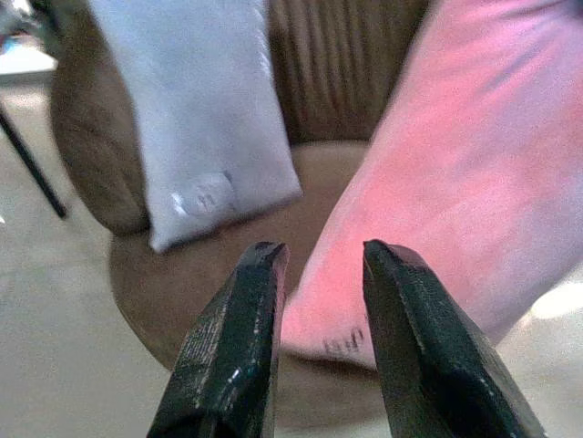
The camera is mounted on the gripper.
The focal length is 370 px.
depth from camera for the point at (428, 287)
I need it in m.
Answer:
0.073
Please report the distance between the lens and the point at (325, 46). I need it in m.
Answer:
0.717
How far is the point at (309, 58) from me, looking through this camera (m)?
Answer:
0.723
